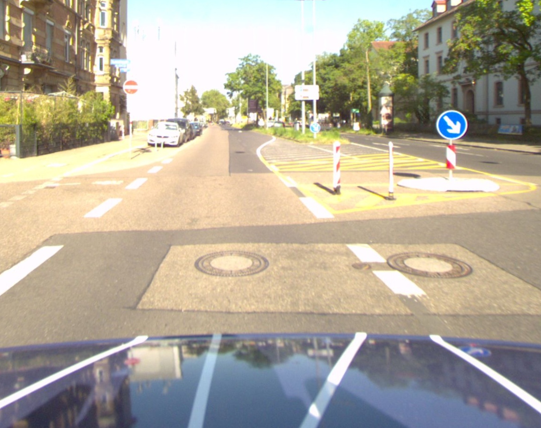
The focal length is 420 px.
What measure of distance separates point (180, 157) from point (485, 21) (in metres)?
23.2

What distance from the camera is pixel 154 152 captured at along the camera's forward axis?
67.8 feet

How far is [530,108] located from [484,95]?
43.0 feet

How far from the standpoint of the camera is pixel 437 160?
50.9 ft

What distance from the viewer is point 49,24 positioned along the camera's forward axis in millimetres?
22303

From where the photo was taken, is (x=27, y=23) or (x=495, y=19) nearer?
(x=27, y=23)

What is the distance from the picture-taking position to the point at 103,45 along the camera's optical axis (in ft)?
100

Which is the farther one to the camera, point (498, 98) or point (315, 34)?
point (498, 98)

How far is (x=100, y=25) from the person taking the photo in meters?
30.2

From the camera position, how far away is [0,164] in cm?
1385

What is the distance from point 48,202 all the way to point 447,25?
174 feet

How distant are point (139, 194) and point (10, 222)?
9.93ft

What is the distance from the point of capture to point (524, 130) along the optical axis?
1172 inches

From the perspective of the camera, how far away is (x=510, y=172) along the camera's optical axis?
1304 centimetres

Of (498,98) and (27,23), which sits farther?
(498,98)

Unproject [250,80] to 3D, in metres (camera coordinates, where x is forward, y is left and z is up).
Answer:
(54.63, 2.79, 17.75)

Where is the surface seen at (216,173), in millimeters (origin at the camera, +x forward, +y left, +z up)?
(13222, 1740, 1272)

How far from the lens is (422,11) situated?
6074cm

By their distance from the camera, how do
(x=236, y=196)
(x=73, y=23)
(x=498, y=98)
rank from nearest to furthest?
(x=236, y=196) → (x=73, y=23) → (x=498, y=98)

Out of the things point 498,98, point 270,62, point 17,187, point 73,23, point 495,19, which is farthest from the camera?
point 270,62

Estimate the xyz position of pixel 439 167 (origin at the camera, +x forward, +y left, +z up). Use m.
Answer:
(13.46, -4.95, 1.48)

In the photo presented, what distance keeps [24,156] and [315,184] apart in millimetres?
11571

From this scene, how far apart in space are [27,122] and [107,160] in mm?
3314
